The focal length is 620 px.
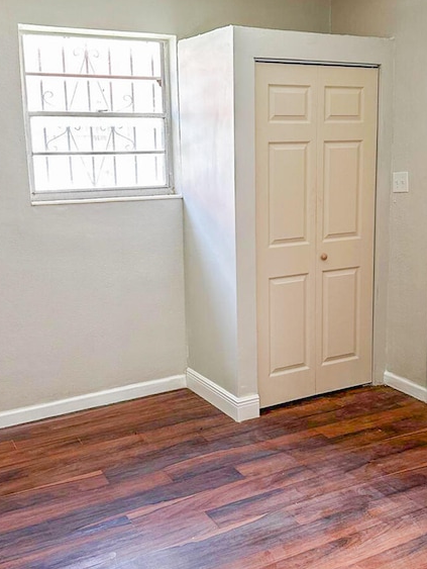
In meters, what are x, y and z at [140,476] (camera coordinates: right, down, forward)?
(-0.35, 0.91, 2.94)

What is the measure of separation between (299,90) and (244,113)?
0.40 m

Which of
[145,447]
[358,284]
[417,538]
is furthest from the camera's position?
[358,284]

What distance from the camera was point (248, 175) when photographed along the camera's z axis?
3.31m

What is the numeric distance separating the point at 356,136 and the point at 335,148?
17 centimetres

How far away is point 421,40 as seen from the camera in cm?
346

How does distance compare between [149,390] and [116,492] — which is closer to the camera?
[116,492]

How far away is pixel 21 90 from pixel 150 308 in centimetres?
147

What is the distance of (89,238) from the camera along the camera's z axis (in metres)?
3.58

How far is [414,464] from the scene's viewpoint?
9.72ft

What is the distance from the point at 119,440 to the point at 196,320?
91cm

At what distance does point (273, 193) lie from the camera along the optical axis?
343 centimetres

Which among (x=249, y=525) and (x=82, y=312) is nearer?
(x=249, y=525)

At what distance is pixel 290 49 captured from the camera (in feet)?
10.9

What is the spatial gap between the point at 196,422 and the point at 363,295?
4.30ft

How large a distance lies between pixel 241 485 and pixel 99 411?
1.19m

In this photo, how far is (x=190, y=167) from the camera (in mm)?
3705

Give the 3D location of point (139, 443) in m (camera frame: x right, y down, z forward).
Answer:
(-0.39, 0.84, 3.28)

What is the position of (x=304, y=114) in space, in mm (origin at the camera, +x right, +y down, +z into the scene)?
(509, -951, 3451)

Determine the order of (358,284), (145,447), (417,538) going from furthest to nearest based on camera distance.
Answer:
(358,284) → (145,447) → (417,538)

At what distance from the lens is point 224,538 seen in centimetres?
245

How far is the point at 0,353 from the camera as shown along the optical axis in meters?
3.41

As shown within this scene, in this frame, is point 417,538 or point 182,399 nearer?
point 417,538
